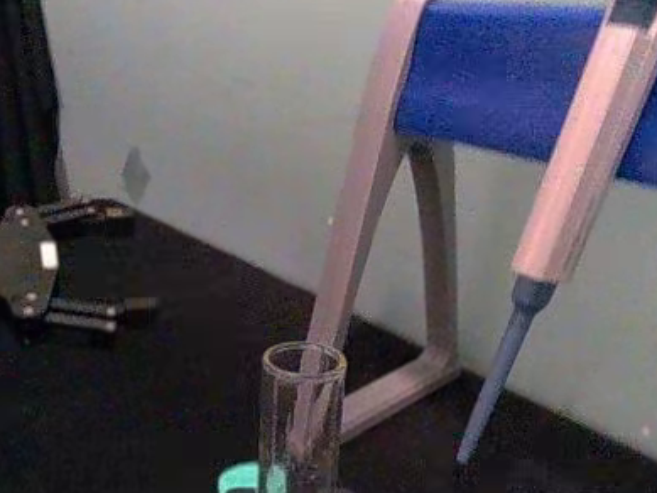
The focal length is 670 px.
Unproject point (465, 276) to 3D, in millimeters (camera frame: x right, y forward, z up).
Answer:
(103, 517, -23)

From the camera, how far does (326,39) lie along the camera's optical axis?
56.0 cm

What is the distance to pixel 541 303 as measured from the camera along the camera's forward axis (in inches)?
11.64

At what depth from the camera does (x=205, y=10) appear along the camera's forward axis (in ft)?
2.155

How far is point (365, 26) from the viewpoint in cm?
53.0

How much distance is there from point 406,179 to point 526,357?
0.161 meters

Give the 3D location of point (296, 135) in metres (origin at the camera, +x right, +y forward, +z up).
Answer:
(-0.030, 0.615, 0.100)

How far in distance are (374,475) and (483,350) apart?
0.503ft

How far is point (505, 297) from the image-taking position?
497 mm

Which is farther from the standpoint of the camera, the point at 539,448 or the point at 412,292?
the point at 412,292

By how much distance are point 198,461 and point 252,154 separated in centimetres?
34.2

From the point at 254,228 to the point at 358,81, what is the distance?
20.8cm

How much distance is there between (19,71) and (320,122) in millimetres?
520

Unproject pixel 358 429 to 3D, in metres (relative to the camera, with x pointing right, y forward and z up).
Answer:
(0.020, 0.444, -0.123)

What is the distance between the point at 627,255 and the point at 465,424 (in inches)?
5.95

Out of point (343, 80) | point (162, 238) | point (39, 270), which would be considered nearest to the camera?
point (39, 270)

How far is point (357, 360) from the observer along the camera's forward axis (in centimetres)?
53.6

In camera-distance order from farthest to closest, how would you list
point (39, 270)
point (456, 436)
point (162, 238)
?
point (162, 238) > point (456, 436) > point (39, 270)

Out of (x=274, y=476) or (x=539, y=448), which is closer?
(x=274, y=476)

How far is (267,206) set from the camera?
669 millimetres

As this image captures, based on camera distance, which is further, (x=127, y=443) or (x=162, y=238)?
(x=162, y=238)

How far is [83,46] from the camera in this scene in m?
0.834

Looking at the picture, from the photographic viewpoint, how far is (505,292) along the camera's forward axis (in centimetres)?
49.6
